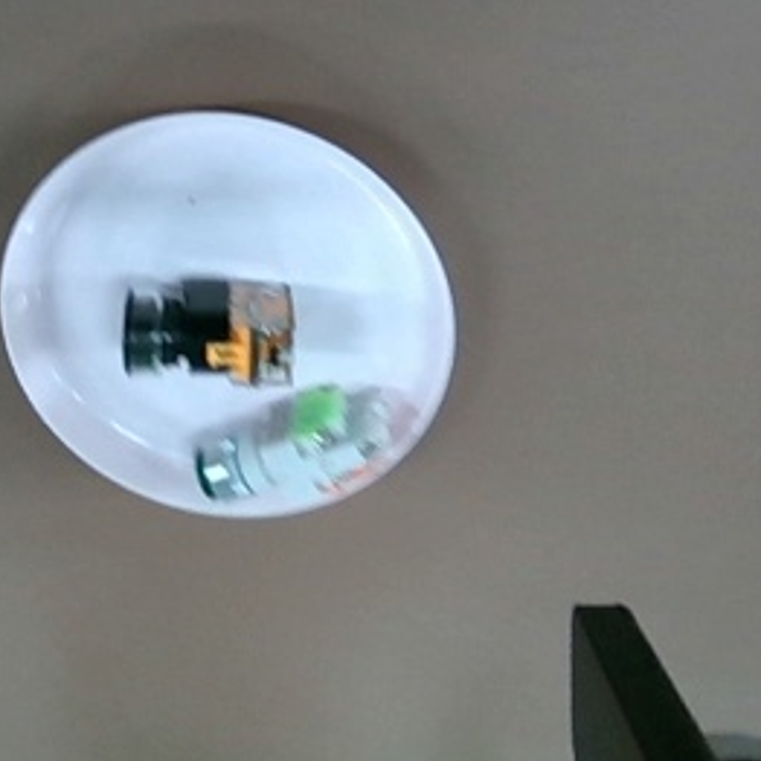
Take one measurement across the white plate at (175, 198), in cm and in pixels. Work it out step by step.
Physical size ≈ 18.5 cm
Edge pixels: (1, 315), (451, 315)
Size in the image = 451 - 1 = 450 px
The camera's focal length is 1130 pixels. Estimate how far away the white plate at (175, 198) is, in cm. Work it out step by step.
Depth = focal length · physical size / size in the image = 1130 · 18.5 / 450 = 46.5 cm
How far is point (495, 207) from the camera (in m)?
0.443
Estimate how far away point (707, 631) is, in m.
0.518
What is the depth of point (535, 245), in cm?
44.8
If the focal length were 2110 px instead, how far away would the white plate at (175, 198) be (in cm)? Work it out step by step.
Depth = focal length · physical size / size in the image = 2110 · 18.5 / 450 = 86.7 cm
